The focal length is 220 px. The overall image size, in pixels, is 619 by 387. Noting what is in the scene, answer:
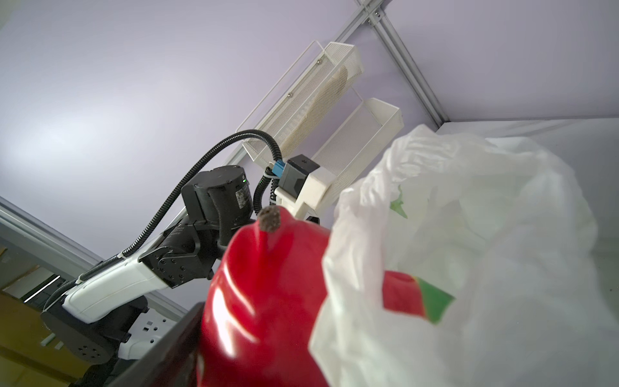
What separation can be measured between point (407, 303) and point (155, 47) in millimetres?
703

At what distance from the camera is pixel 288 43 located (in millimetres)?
583

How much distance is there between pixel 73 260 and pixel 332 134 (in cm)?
79.7

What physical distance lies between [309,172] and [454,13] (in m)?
0.506

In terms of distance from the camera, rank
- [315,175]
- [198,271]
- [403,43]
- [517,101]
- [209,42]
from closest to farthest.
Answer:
[315,175] → [198,271] → [517,101] → [209,42] → [403,43]

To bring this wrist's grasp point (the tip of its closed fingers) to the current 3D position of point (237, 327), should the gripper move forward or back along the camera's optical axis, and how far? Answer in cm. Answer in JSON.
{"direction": "back", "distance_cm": 3.2}

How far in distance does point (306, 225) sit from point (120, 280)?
0.348 m

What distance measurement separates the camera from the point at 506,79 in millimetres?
457

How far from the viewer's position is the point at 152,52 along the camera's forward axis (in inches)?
20.85

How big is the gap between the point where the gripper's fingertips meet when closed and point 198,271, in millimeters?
222

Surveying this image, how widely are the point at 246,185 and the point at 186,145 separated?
1.439 ft

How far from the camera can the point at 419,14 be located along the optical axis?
1.664ft

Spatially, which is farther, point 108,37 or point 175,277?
point 108,37

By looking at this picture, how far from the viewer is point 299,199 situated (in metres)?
0.203

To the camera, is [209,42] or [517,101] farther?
[209,42]

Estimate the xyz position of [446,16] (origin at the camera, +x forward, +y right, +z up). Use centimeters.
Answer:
(46.1, 30.0, 34.1)

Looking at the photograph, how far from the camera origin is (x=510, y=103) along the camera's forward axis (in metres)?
0.489

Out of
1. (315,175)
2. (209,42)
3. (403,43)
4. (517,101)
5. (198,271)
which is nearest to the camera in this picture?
(315,175)

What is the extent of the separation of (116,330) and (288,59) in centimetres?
64.8

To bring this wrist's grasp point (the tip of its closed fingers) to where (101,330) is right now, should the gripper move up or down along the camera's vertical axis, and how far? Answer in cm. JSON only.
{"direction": "down", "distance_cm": 15.7}

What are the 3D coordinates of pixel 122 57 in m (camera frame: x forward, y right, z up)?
(0.520, -0.439, 0.292)

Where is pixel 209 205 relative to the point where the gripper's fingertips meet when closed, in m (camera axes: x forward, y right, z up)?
(0.143, -0.104, 0.031)

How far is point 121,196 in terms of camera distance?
1.945 ft

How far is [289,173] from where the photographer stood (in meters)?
0.202

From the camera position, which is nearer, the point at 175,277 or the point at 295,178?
the point at 295,178

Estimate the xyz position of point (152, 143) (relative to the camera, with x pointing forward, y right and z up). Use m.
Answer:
(0.577, -0.407, 0.108)

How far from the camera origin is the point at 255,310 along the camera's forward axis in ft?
0.205
